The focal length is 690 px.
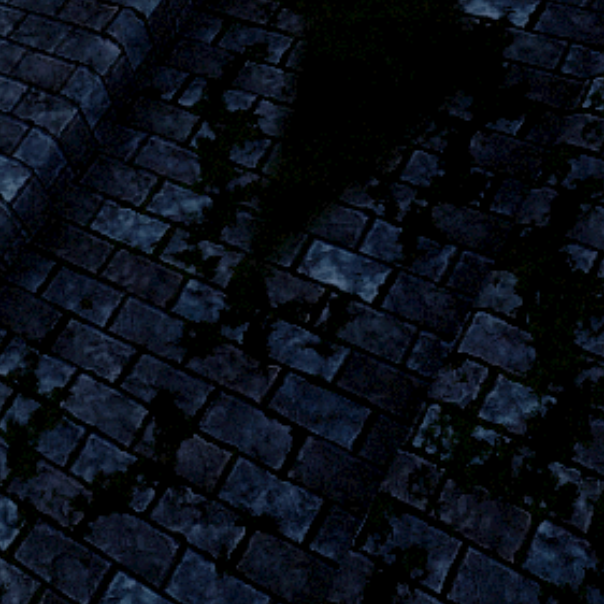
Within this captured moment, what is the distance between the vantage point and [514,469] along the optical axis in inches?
86.7

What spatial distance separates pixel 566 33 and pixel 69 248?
2.42m

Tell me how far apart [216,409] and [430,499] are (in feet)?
2.94

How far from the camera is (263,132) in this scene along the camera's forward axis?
326 centimetres

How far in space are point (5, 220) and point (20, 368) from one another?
2.14 ft

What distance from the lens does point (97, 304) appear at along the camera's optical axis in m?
2.89

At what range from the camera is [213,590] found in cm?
233

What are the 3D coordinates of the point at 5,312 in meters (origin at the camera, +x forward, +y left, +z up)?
(2.89, 1.32, -0.05)

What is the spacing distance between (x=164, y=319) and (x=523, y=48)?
6.62 feet

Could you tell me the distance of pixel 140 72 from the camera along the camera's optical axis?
11.2 ft

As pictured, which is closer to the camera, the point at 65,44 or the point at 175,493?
the point at 175,493

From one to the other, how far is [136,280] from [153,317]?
202 mm

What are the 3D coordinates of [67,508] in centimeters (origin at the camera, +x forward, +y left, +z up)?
(248, 91, -79)

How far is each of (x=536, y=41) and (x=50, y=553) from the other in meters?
3.02

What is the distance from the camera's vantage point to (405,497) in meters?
2.17

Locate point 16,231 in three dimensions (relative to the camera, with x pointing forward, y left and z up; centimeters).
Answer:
(297, 129, 31)

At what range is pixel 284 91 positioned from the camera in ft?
11.0

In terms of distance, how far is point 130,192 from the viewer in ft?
10.3

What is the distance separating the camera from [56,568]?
238cm
